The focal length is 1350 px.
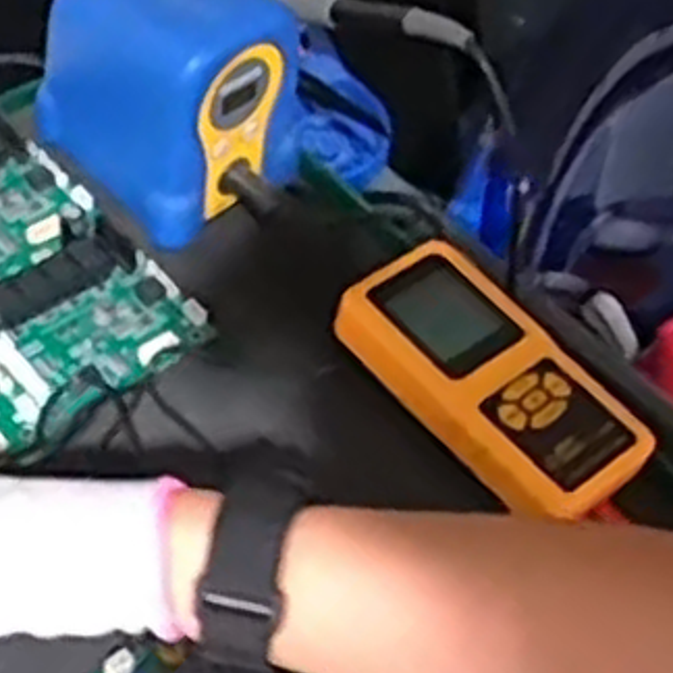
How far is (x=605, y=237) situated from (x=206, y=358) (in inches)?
22.37

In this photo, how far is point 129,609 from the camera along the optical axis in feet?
1.348

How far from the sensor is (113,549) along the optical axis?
40.9cm

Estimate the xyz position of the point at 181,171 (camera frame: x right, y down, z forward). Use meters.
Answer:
(-0.071, -0.076, 0.617)

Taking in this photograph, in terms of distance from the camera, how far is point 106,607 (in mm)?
412

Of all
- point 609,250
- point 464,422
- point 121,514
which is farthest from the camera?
point 609,250

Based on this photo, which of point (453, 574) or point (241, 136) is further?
point (241, 136)

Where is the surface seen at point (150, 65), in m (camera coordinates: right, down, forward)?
(-0.082, -0.119, 0.592)

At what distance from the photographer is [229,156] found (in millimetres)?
634

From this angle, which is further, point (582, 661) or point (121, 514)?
point (121, 514)

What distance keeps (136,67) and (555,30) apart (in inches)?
23.58

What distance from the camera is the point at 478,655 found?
0.372m

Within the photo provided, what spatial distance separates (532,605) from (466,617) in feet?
0.065

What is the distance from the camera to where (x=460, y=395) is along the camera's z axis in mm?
589

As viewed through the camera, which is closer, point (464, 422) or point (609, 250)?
point (464, 422)

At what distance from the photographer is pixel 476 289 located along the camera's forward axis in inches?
24.85

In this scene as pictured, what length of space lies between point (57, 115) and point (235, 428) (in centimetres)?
19.4

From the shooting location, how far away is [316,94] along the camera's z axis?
2.368 ft

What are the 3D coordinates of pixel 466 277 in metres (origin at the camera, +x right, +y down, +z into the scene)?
(0.060, -0.027, 0.633)

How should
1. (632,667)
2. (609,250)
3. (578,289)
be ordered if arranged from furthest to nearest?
(609,250)
(578,289)
(632,667)

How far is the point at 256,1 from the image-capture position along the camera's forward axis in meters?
0.609

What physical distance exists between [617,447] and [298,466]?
13.7cm

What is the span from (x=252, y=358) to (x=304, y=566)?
0.245 meters
